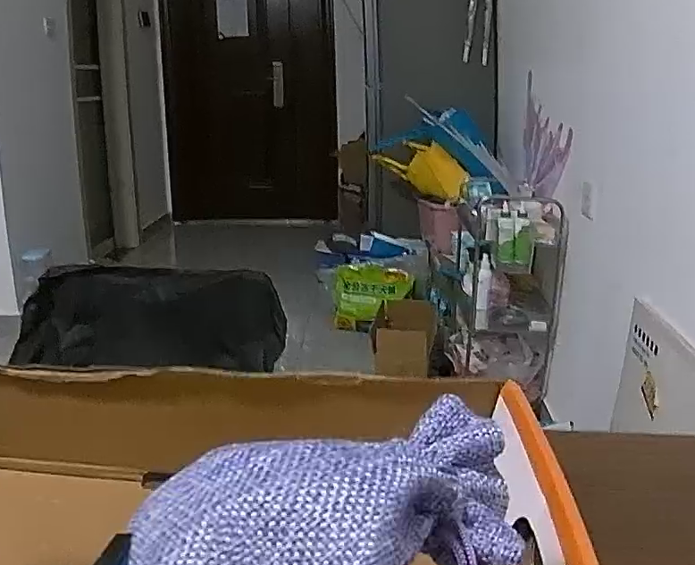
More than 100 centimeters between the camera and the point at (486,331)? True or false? true
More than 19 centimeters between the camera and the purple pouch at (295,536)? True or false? false
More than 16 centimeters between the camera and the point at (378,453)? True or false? false
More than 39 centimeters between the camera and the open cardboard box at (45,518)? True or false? false
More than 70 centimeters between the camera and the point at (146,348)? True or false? true
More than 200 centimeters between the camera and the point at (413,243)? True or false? true
